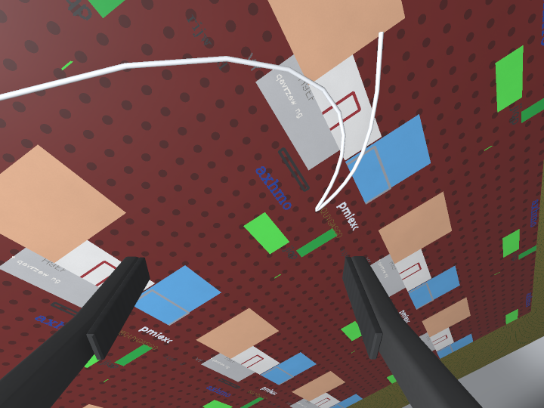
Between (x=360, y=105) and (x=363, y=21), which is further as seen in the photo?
(x=360, y=105)

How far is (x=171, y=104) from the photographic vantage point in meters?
0.179

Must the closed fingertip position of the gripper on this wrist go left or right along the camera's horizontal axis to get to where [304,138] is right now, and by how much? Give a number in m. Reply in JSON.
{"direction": "right", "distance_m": 0.035}

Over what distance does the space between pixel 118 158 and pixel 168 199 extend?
45mm

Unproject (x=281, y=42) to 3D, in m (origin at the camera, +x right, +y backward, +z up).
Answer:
(0.006, -0.175, 0.101)

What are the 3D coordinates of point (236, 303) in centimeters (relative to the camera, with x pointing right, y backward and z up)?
(-3.8, -30.3, -10.8)

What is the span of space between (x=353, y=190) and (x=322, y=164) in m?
0.045

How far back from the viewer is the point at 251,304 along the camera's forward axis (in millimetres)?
311

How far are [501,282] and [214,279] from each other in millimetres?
434

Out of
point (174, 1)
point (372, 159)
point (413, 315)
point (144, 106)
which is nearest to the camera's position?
point (174, 1)

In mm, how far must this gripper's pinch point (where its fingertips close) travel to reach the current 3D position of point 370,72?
168

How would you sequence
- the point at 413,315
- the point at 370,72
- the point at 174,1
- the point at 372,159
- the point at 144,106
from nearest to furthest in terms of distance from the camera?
the point at 174,1 → the point at 144,106 → the point at 370,72 → the point at 372,159 → the point at 413,315

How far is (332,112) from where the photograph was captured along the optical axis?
0.682 ft

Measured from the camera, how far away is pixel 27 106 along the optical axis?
16.2 cm

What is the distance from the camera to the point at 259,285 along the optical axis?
0.972 feet

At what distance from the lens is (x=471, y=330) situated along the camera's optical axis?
49.6 centimetres

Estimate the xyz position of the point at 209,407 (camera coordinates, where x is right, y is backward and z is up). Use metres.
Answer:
(-0.095, -0.423, -0.309)

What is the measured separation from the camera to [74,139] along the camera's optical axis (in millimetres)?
177

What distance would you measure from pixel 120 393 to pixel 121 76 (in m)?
0.373

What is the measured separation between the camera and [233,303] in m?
0.302

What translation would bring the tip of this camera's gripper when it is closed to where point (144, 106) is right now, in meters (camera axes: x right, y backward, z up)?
(-0.070, -0.066, 0.087)

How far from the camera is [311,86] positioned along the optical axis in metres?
0.194

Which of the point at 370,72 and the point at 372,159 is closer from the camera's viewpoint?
the point at 370,72

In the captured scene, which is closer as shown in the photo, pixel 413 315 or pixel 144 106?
pixel 144 106

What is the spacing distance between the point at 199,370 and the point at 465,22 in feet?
1.454

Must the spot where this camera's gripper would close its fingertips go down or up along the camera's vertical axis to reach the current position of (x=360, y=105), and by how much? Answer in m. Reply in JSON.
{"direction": "up", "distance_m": 0.100}

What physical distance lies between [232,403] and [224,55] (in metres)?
0.482
